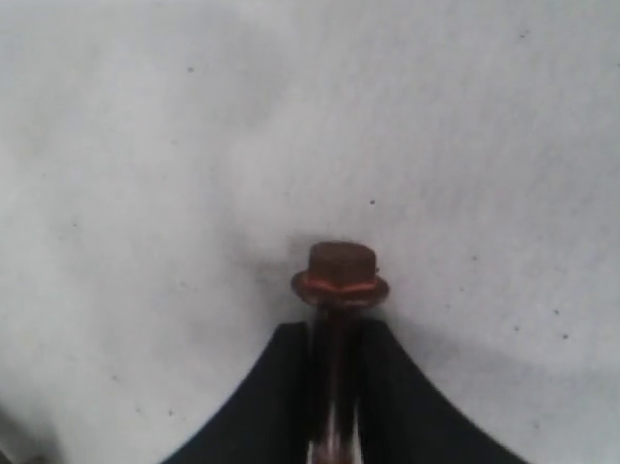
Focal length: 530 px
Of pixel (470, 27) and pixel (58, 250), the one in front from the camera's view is pixel (470, 27).
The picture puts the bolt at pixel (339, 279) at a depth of 11 cm.
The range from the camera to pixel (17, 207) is 13 cm.
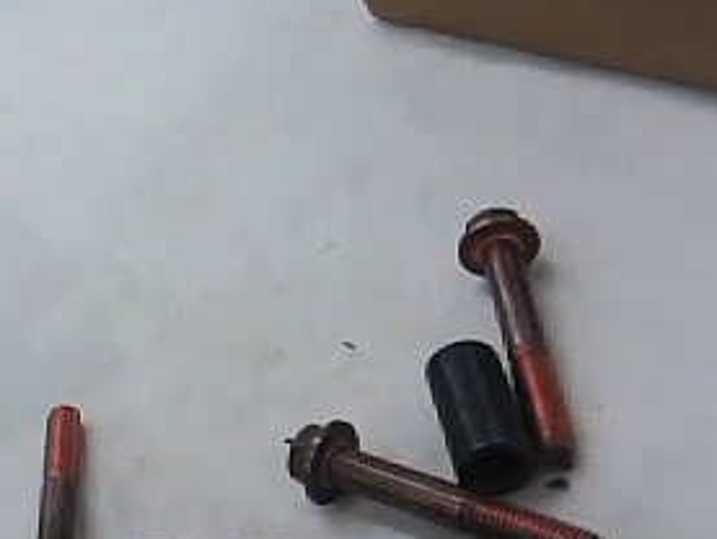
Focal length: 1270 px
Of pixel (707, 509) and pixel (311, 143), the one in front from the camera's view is pixel (707, 509).
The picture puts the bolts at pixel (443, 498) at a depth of 29 cm.
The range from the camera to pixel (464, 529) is 28 cm.
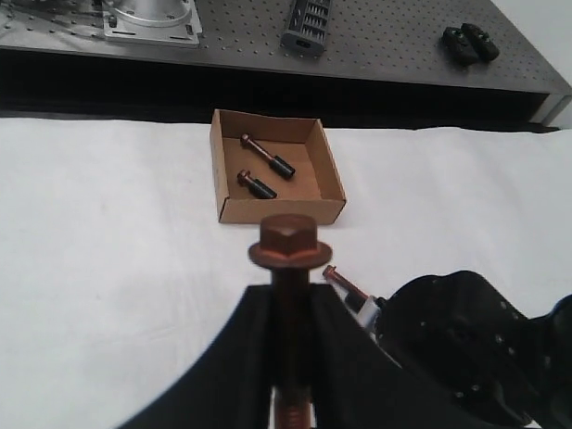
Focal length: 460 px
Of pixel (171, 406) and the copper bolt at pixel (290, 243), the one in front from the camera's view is pixel (171, 406).
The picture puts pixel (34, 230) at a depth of 48 cm.
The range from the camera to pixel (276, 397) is 11 cm.
